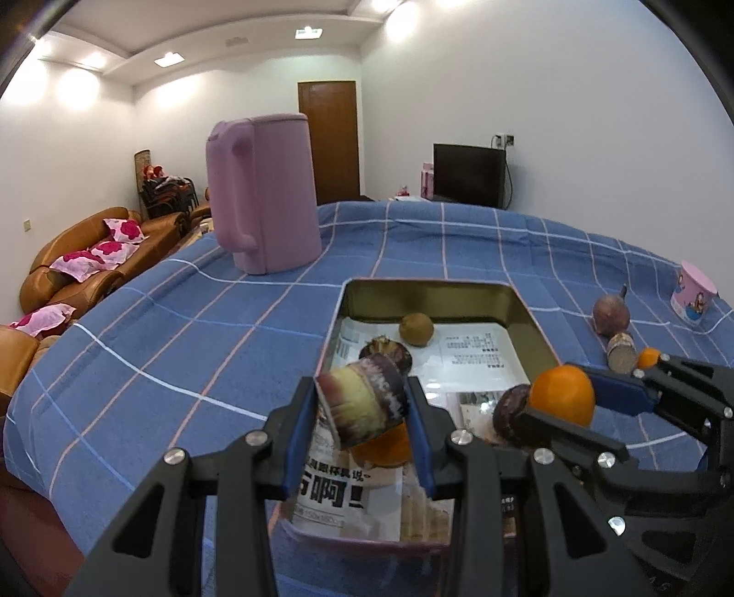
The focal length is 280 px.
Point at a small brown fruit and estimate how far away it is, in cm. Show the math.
Location: (416, 326)
Edge pixels: (400, 323), (432, 334)
Size in pixels = √((432 − 400)² + (334 − 323)²) = 34 px
Real size ≈ 2.8 cm
Distance = focal length × real size / size in pixels = 280 × 2.8 / 34 = 23.1 cm
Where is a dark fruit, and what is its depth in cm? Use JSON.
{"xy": [513, 401], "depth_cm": 14.4}
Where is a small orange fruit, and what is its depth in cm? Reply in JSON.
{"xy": [562, 392], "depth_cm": 9.2}
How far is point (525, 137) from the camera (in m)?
1.17
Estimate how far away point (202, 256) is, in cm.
37.5
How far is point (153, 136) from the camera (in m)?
2.69
